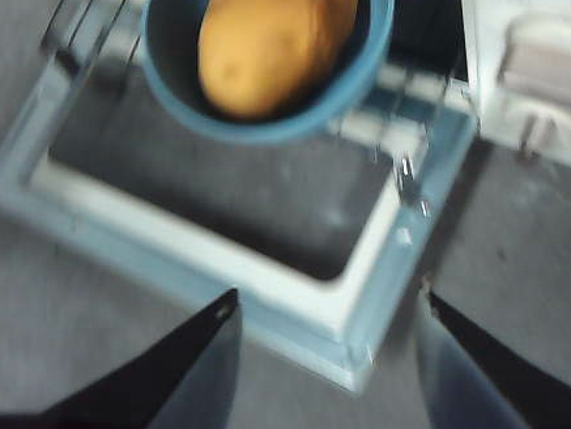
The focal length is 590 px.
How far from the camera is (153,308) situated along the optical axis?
40.8 centimetres

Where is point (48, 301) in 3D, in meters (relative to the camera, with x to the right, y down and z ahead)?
(-0.166, 0.061, 0.434)

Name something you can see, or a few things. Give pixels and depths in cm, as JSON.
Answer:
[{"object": "potato", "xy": [273, 25], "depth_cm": 26.5}, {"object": "blue bowl", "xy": [163, 50], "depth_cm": 29.6}]

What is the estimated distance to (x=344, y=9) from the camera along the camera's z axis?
27.2 centimetres

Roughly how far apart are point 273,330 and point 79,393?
10.12 inches

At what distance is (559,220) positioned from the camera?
33.4 cm

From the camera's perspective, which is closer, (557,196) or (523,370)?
(523,370)

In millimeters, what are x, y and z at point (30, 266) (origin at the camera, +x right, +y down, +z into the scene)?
(-184, 37, 446)

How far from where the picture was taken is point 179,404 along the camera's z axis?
0.304ft

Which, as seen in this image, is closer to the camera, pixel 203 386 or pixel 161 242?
pixel 203 386

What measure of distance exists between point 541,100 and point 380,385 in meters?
0.207

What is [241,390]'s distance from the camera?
1.233 feet

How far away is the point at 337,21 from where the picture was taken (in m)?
0.273

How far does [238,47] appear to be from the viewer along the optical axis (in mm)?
269

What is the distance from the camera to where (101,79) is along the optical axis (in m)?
0.464

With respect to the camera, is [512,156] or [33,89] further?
[33,89]

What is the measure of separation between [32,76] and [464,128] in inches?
13.75

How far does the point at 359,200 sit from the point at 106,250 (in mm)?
167
